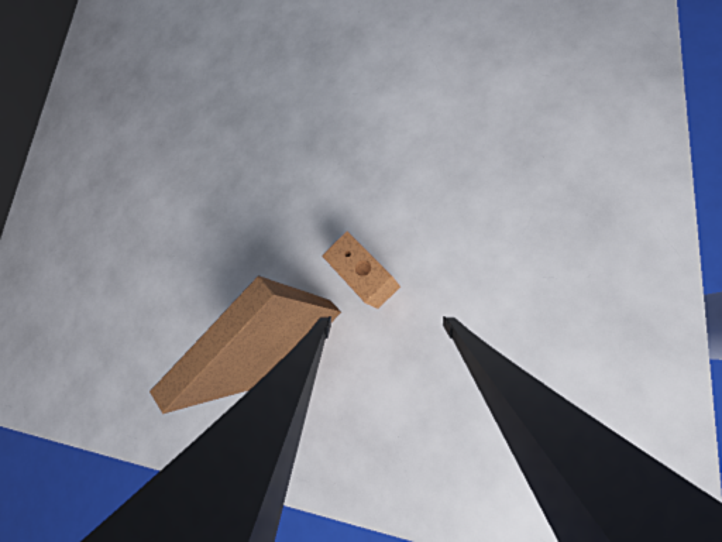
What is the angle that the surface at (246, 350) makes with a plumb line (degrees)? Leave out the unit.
0

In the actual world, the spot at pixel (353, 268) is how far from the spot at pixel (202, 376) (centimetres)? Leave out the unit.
15

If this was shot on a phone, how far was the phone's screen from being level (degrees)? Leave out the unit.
18

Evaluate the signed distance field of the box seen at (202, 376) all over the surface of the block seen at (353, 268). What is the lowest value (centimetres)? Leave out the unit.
3

